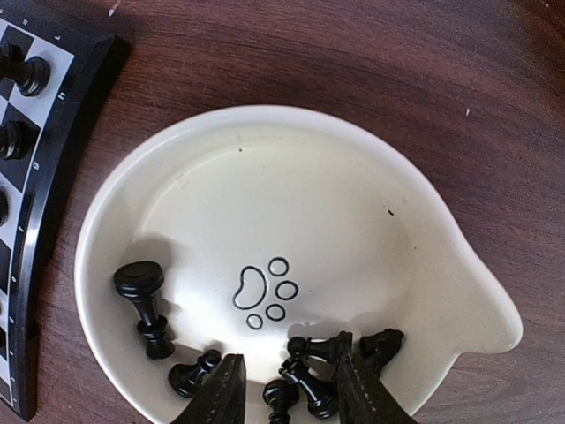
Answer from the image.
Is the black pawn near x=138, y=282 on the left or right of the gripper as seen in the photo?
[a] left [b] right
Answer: [a]
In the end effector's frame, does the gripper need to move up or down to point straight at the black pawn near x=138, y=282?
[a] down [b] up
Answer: [b]
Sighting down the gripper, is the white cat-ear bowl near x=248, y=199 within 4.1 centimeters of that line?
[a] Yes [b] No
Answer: [b]
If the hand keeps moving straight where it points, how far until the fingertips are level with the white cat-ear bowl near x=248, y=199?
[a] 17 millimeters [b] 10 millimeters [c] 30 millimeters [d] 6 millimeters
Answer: [c]
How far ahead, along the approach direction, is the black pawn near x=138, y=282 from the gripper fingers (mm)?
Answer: 11 millimeters
